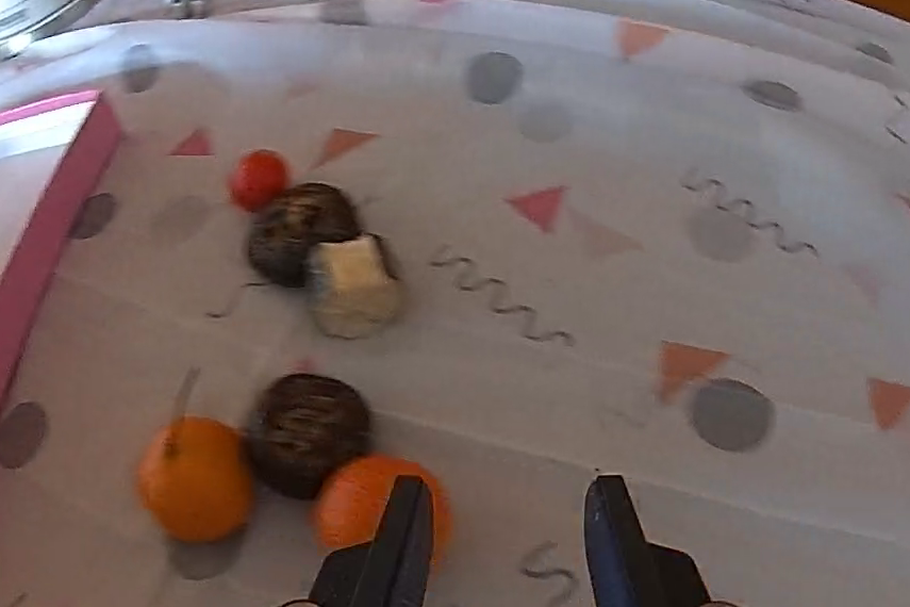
Input: Starting from the small red fruit located at x=260, y=178, which way in the image do you go to reach the pale cut chunk: up or down? Format: JSON
Output: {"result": "down"}
Input: Does the pale cut chunk span more than 3.2in in width? Format: JSON
Output: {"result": false}
Input: the spot where the dark fruit located at x=297, y=232 is: what camera-relative move (left/right, up/down, forward/back) gets the pale cut chunk located at x=357, y=283 there? (Unit: inches) Use signs: + is right and down and forward. Format: JSON
Output: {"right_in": -1.1, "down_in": -0.8, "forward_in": 0.8}
